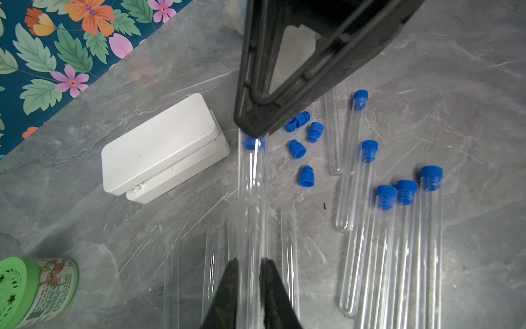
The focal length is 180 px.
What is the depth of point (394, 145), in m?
0.203
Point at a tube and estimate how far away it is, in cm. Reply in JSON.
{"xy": [351, 286], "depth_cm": 16.6}
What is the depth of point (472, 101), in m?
0.202
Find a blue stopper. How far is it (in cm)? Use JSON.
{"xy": [307, 174], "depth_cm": 19.8}
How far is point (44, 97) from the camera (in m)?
0.362
